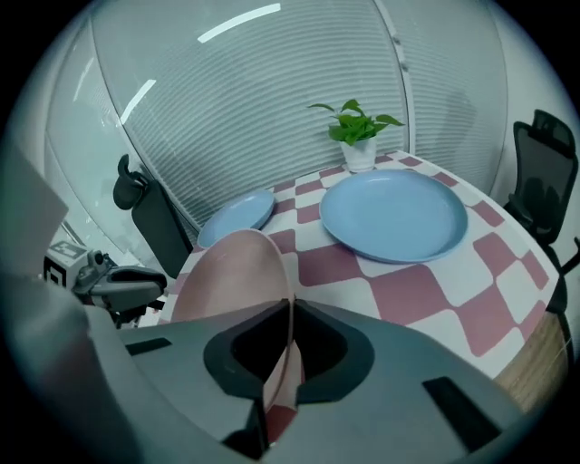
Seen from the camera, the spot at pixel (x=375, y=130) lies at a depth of 28 centimeters.
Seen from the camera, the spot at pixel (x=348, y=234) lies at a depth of 21 centimeters.
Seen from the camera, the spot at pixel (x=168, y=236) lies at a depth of 44 centimeters.
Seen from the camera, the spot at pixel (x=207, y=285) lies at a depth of 19 centimeters.
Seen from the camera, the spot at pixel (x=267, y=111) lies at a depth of 37 centimeters.
